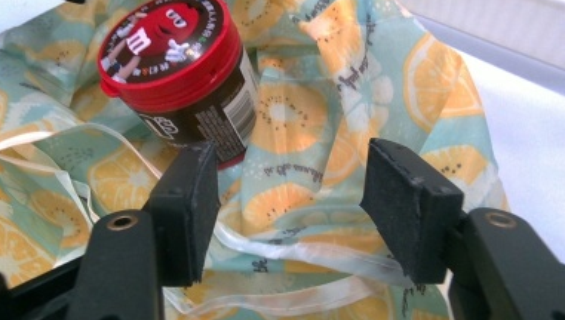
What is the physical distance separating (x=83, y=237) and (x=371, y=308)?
149 millimetres

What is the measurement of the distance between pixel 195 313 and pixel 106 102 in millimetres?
153

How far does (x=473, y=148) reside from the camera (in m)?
0.096

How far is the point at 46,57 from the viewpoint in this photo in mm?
205

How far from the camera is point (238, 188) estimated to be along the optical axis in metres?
0.168

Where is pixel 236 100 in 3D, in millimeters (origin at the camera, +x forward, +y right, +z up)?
(154, -22, 29)

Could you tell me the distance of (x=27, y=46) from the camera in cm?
20.0

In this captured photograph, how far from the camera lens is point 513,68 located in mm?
180

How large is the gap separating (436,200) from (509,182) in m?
0.104

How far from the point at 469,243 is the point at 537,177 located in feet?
0.364

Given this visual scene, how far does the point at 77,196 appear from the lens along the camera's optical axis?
0.165 meters

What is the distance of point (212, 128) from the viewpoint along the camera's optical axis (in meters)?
0.155

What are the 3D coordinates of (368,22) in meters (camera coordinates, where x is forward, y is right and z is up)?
(0.139, 0.037, 0.059)

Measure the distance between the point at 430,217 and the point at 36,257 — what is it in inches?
6.92

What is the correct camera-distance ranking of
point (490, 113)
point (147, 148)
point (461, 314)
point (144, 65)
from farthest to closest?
point (147, 148)
point (490, 113)
point (144, 65)
point (461, 314)

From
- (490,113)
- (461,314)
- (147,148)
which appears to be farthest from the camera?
(147,148)

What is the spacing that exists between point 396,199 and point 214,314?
0.315 ft

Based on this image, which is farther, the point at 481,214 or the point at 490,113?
the point at 490,113

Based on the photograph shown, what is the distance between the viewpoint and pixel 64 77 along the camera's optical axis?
20.8 cm

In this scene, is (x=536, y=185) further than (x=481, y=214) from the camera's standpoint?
Yes

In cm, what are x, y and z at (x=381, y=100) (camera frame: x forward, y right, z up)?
(13.7, 4.2, 2.6)

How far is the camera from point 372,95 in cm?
14.0

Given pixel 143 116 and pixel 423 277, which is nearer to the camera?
pixel 423 277
